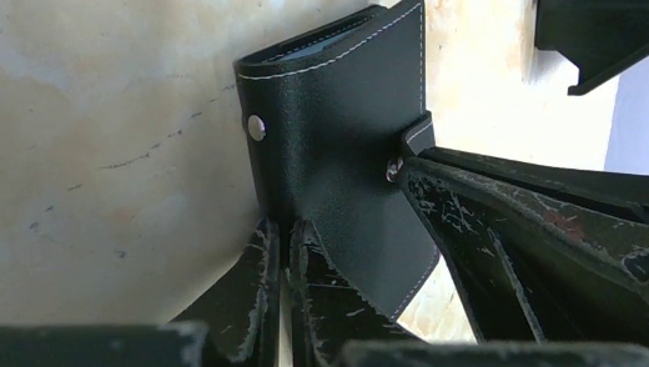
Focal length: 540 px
[INFO] depth to pixel (71, 281): 10.5 cm
[INFO] which nearer pixel (235, 303) vs pixel (226, 222): pixel (235, 303)
[INFO] est. distance pixel (132, 76) to pixel (5, 264): 4.3 cm
